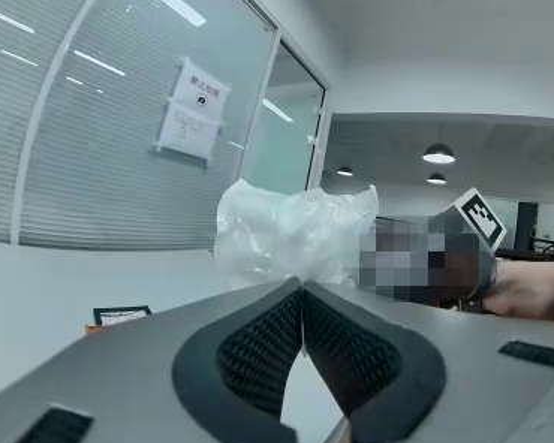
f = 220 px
Between the surface at (x=385, y=107) and the surface at (x=246, y=225), the more distant from the lens is the surface at (x=385, y=107).
The Euclidean distance from the surface at (x=451, y=240) to the surface at (x=385, y=107) measures 2.1 meters.
Between the surface at (x=446, y=118) and the surface at (x=286, y=111), the distance is 1.5 meters.
